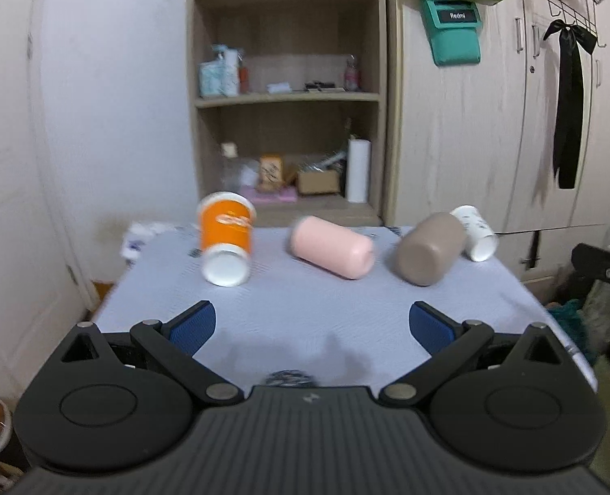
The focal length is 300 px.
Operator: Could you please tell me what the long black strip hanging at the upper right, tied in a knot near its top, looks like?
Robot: It looks like a strip of black fabric, such as a sash or ribbon.
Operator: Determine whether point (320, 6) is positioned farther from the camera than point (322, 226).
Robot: Yes
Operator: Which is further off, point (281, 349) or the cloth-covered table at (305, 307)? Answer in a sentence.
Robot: Of the two, point (281, 349) and the cloth-covered table at (305, 307), the farther is the cloth-covered table at (305, 307).
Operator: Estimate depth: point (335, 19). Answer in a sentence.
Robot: The distance from the camera to point (335, 19) is 74.9 cm.
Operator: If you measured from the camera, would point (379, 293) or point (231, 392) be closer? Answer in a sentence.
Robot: Between point (379, 293) and point (231, 392), the lens is nearest to point (231, 392).
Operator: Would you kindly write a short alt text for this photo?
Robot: A black robot gripper with blue pads faces a pale table holding several rounded objects, with shelves and cabinets behind.
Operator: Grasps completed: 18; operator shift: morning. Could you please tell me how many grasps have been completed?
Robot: 18 grasps have been completed.
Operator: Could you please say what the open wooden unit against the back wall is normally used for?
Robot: It is normally used for storing and displaying household items.
